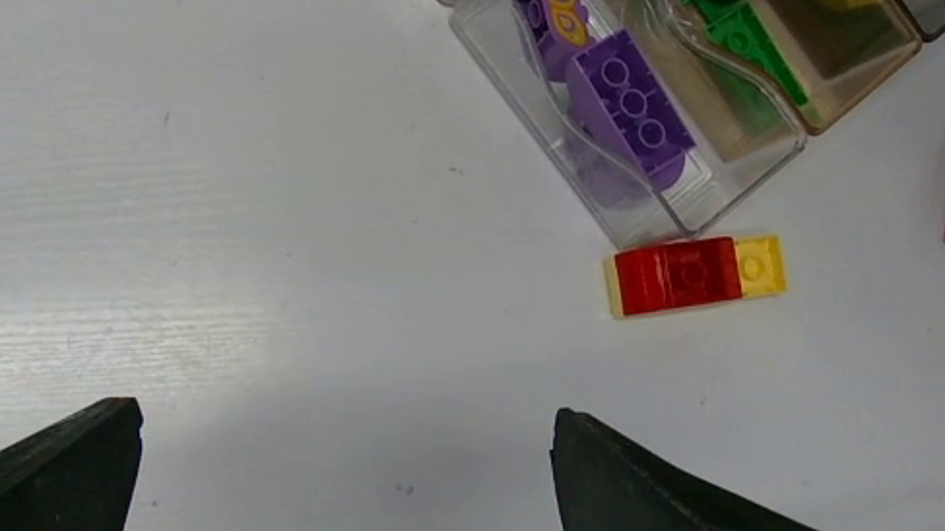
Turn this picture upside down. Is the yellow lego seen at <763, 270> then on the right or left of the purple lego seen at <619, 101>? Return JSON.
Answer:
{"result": "left"}
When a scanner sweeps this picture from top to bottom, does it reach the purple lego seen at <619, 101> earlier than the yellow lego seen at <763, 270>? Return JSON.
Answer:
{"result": "yes"}
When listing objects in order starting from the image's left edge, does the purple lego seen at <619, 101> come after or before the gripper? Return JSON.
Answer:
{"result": "after"}
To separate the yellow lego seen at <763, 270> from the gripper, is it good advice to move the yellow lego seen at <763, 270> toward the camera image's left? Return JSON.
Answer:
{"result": "no"}
